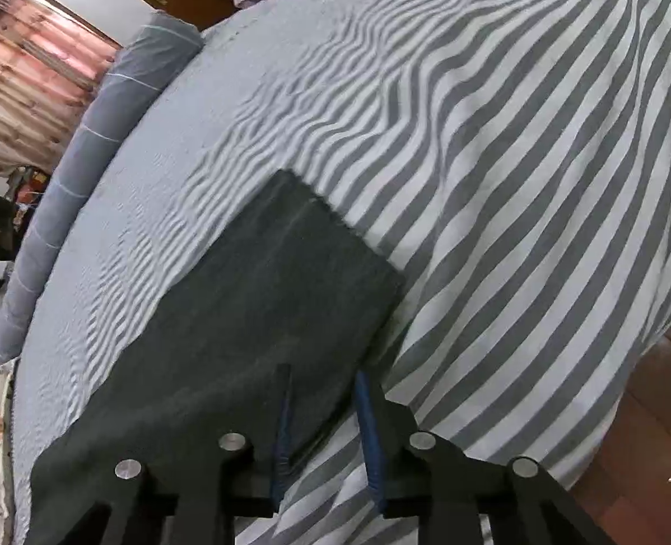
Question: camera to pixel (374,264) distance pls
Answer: 14.7 centimeters

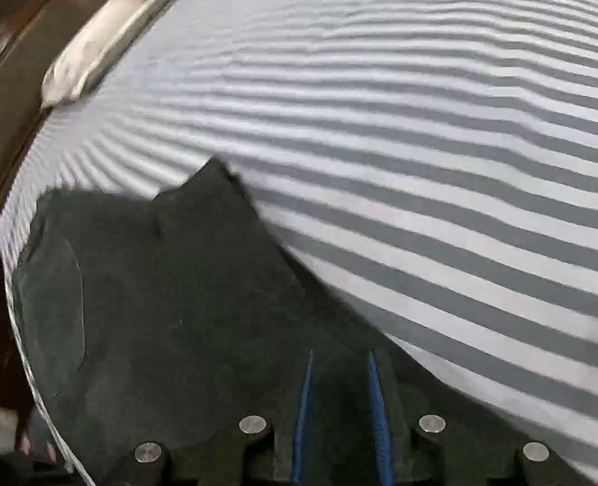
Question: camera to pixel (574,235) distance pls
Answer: 10.2 centimeters

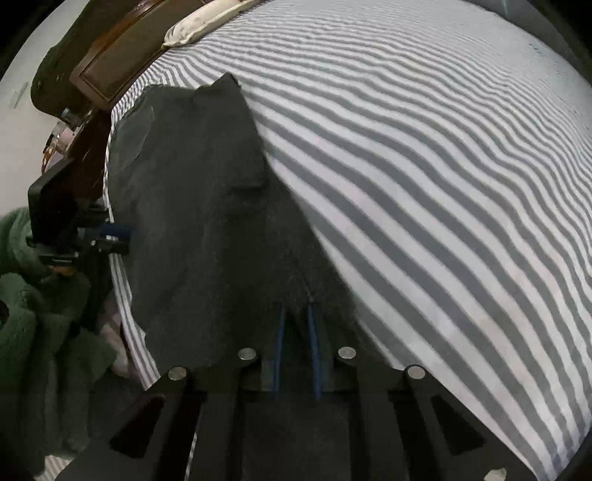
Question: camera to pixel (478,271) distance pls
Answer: 9.0 centimeters

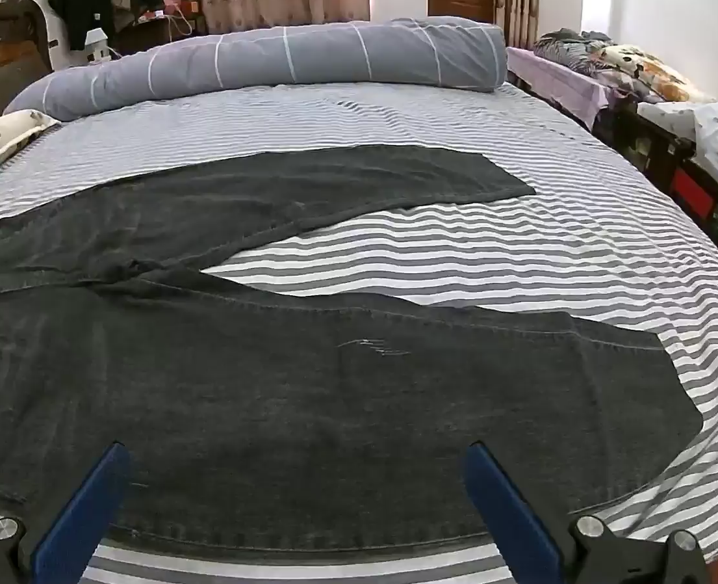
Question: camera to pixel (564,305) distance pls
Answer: 35.1 centimeters

